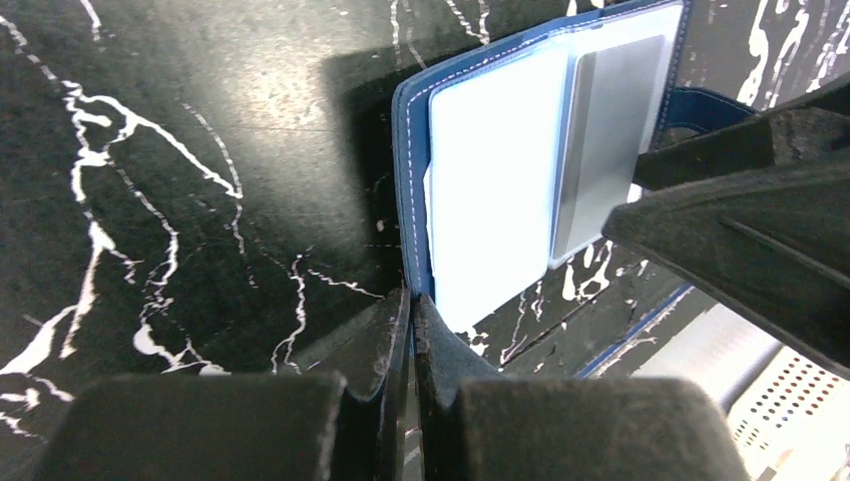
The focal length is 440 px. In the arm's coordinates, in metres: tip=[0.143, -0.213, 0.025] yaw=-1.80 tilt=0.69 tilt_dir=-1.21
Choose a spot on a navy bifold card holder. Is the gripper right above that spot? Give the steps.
Navy bifold card holder: pixel (529, 119)
Going straight down, the gripper lands at: (392, 280)
Gap right in the image ~ 0.043 m
Gap up in the image ~ 0.056 m
Image right, in the arm's axes = (cos(yaw), sin(yaw)) = (cos(-1.80), sin(-1.80)) = (-0.227, -0.974)
Image up, in the arm's axes = (-sin(yaw), cos(yaw)) = (0.974, -0.227)
Move = gap right * image right + gap up * image up = 0.043 * (-0.227, -0.974) + 0.056 * (0.974, -0.227) = (0.045, -0.055) m
Target = tip + move = (0.143, -0.213) + (0.045, -0.055) = (0.188, -0.268) m
Distance to move = sqrt(0.045**2 + (-0.055)**2) = 0.071 m
Lined up (within 0.02 m)? 0.071 >= 0.02, so no
